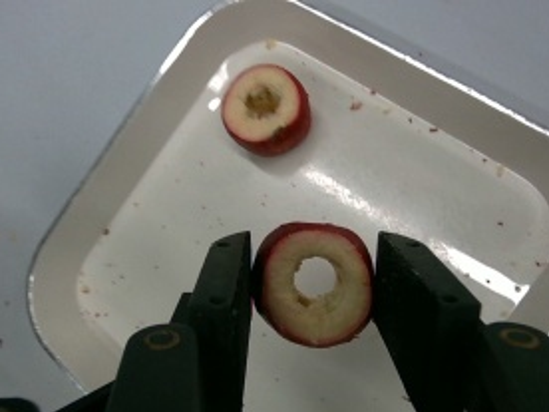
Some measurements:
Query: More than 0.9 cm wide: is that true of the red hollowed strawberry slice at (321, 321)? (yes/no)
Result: yes
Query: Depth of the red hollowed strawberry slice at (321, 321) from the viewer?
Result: 8.4 cm
